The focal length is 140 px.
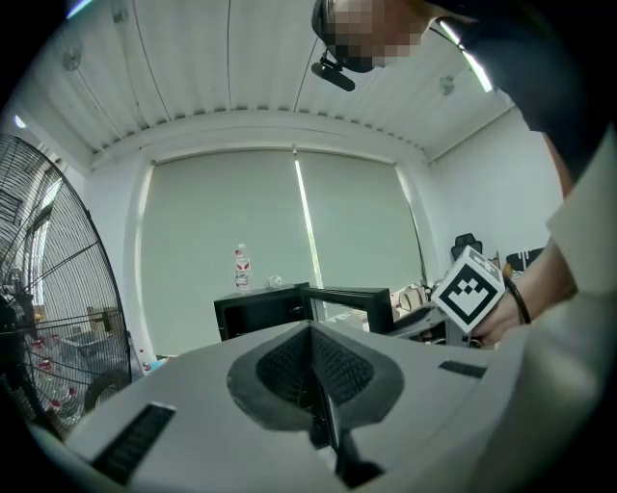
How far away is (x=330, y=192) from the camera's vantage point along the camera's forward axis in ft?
5.263

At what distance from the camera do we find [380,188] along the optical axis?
1.845 meters

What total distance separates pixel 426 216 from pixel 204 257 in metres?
2.830

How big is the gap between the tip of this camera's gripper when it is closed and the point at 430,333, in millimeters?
179

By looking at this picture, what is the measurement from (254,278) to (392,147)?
2751mm

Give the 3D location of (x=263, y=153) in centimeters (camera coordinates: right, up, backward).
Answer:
(-48.7, 113.4, -148.7)

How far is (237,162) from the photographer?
54.68 inches

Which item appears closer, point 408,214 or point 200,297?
point 200,297

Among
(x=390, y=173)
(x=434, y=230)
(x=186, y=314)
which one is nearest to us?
(x=186, y=314)

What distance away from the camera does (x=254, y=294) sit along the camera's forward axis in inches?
22.52

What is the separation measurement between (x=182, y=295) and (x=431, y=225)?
124.00 inches

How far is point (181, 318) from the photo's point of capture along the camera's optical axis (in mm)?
1013

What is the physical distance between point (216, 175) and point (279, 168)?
0.688m

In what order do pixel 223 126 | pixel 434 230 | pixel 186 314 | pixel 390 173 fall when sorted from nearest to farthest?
pixel 186 314, pixel 223 126, pixel 434 230, pixel 390 173

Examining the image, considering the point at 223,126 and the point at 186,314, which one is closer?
the point at 186,314

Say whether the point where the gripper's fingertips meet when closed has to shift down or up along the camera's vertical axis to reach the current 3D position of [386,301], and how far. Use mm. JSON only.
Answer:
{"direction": "down", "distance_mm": 38}

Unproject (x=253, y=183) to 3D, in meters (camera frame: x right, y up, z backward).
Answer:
(-0.545, 0.699, -1.394)

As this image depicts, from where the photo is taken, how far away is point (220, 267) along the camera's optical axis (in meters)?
1.189

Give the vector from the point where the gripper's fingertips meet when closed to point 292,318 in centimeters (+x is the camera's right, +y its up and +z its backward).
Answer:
(-6.7, -26.1, -52.4)

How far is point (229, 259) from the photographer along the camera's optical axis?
4.006 ft

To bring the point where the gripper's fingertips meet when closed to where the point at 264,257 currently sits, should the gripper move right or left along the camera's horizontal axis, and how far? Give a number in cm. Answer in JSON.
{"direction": "left", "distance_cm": 38.0}

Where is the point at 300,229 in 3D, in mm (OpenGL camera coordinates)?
(-51, 205, -1435)

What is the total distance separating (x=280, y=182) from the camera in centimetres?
147.1

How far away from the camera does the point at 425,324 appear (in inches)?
6.20

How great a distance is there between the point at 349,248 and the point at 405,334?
1.419 m

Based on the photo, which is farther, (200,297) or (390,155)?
(390,155)

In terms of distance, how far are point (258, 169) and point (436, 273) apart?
9.007 feet
